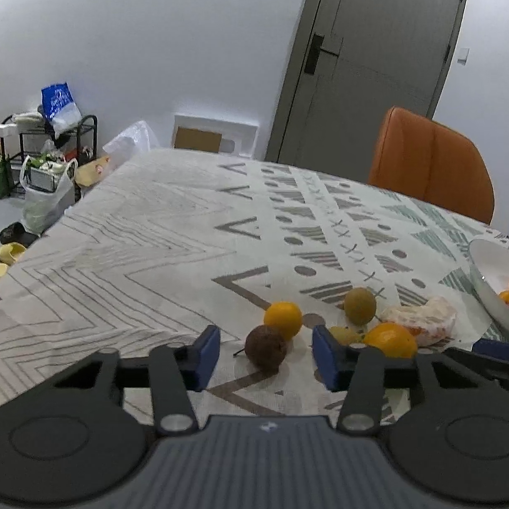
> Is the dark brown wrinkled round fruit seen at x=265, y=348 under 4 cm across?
Yep.
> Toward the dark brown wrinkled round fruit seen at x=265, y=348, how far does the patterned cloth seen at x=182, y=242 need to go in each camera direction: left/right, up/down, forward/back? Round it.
Right by 7 cm, down by 6 cm, back by 9 cm.
